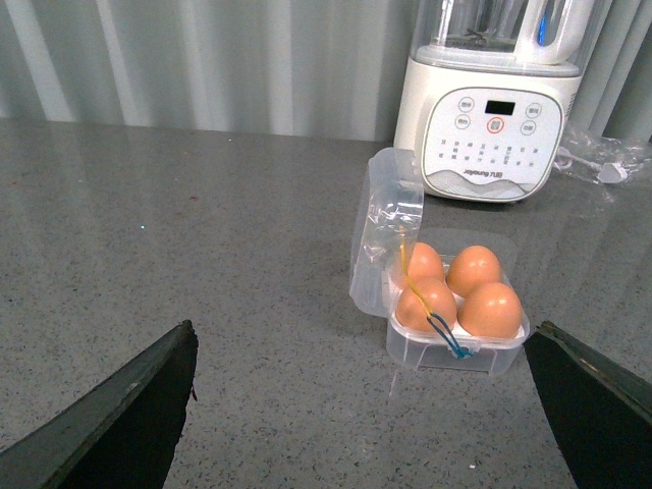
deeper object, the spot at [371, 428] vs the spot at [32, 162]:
the spot at [32, 162]
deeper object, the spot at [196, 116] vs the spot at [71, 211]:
the spot at [196, 116]
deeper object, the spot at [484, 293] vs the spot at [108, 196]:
the spot at [108, 196]
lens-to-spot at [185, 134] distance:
74 centimetres
